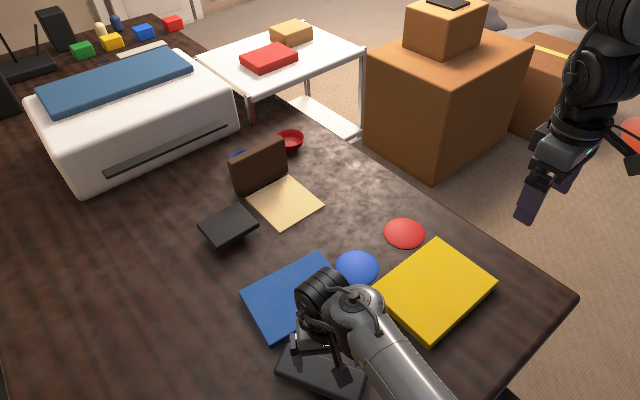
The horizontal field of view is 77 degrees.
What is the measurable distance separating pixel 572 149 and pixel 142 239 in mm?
999

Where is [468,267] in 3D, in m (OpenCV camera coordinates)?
(0.349, 0.159, 0.946)

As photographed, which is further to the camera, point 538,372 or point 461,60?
point 461,60

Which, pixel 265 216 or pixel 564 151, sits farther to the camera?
pixel 265 216

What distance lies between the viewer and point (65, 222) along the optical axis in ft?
3.753

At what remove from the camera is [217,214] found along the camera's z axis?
107.2 centimetres

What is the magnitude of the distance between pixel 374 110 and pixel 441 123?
1.569 feet

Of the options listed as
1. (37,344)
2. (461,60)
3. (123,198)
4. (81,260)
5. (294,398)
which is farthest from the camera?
(461,60)

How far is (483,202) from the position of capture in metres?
2.197

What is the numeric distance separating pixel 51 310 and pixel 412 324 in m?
0.827

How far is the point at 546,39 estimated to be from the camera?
2560 millimetres

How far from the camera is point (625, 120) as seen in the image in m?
2.555

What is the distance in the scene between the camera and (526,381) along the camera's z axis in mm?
1519

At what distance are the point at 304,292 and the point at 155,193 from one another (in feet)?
2.709

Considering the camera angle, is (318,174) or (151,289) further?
(318,174)

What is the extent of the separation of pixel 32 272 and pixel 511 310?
116.2 cm

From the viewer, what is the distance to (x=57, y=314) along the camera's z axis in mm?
932

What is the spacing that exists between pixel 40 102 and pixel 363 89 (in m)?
1.175

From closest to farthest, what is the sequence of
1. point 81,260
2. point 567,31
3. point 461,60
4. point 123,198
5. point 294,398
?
point 294,398 < point 81,260 < point 123,198 < point 461,60 < point 567,31

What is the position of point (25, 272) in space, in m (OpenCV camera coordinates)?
(-0.748, 0.184, 1.023)

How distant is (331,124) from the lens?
189.6 centimetres

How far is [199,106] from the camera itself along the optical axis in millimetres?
1269

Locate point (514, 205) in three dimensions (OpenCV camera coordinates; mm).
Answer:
(1049, 30, 2171)
